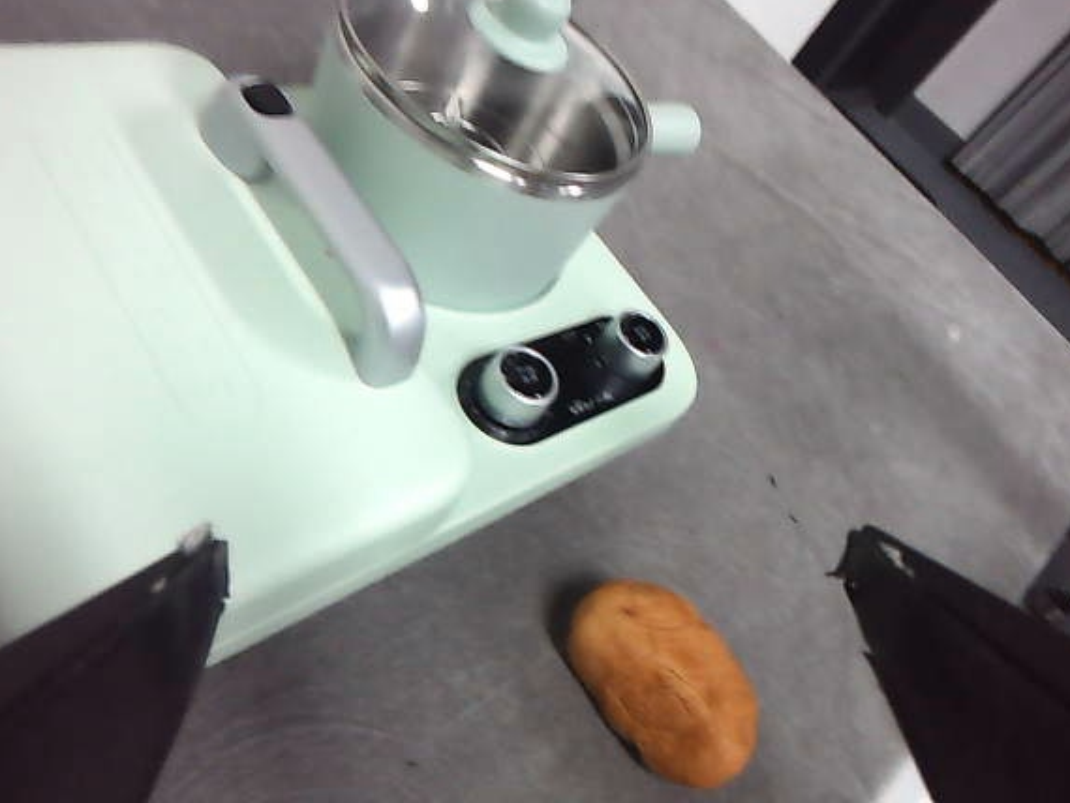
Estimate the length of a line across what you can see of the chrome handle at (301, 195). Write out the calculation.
Actual size ≈ 13.6 cm
Opposite edges: (228, 82), (413, 366)
Size in the image = sqrt((413 - 228)^2 + (366 - 82)^2) = 339 px
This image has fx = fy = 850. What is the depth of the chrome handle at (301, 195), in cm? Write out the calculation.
Depth = focal length * actual size / size in the image = 850 * 13.6 / 339 = 34.1 cm
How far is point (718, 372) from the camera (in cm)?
57.3
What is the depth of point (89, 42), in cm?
49.3
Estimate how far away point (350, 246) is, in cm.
30.9
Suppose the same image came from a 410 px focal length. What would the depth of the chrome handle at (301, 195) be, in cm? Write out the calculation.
Depth = focal length * actual size / size in the image = 410 * 13.6 / 339 = 16.4 cm
